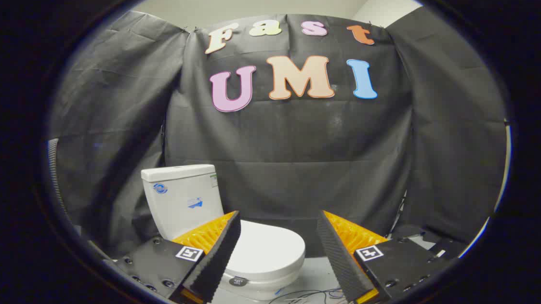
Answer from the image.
Work out how far the surface at column 294, row 178 is from the camera's viewpoint. Give it in centimetres.
=> roughly 82.0 centimetres
the surface at column 272, row 36 or the surface at column 174, row 91 nearer to camera
=> the surface at column 272, row 36
Depth of the surface at column 170, row 151 from the viewer? Give it in centimetres.
=> roughly 90.3 centimetres
What depth would a depth sensor at the camera report for the surface at column 224, row 120? Give it in centimetres.
=> roughly 86.5 centimetres
